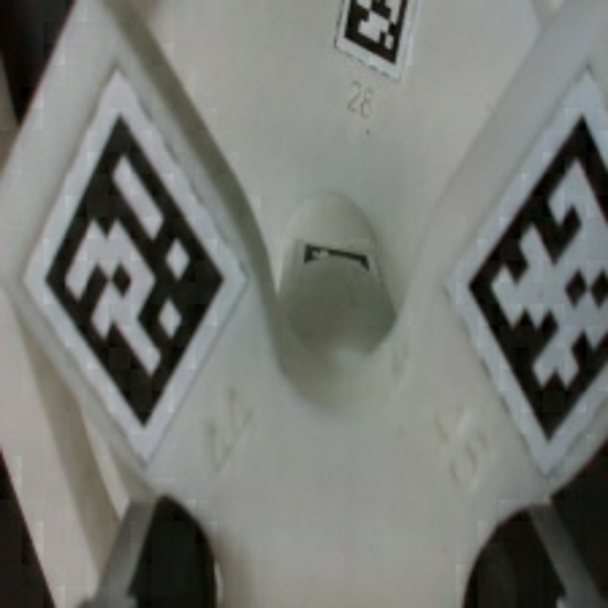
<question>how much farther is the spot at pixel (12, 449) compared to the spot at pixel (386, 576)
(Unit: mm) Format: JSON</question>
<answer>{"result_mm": 89}</answer>
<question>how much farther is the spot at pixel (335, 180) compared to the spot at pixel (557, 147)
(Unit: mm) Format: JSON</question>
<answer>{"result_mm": 107}</answer>
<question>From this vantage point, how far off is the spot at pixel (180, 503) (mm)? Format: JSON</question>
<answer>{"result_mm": 73}</answer>
